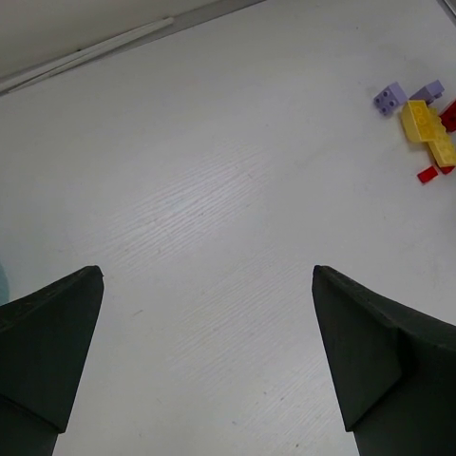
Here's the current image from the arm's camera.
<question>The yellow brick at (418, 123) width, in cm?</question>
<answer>around 4.0cm</answer>
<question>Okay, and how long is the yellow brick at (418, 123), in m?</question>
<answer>around 0.061m</answer>
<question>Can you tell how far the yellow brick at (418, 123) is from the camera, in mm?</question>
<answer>around 517mm</answer>
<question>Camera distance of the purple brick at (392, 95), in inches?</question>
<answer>around 20.0in</answer>
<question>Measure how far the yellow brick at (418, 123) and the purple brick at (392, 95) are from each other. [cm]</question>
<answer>around 5.5cm</answer>
